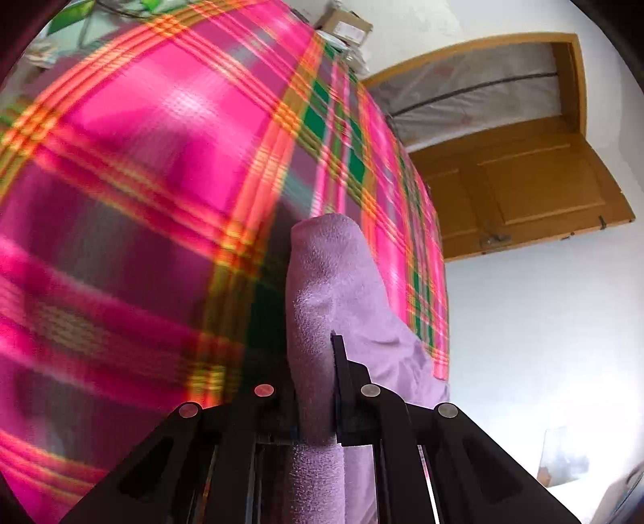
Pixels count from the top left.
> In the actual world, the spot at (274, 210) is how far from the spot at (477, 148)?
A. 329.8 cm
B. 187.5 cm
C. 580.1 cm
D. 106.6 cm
B.
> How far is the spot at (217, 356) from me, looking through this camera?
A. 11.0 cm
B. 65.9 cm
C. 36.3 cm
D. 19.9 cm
A.
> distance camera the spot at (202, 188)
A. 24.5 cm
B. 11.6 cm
B.
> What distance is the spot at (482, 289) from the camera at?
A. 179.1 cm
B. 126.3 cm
B.
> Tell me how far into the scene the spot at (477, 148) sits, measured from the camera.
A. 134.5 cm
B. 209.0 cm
A.
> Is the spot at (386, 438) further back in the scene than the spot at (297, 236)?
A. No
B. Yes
A.
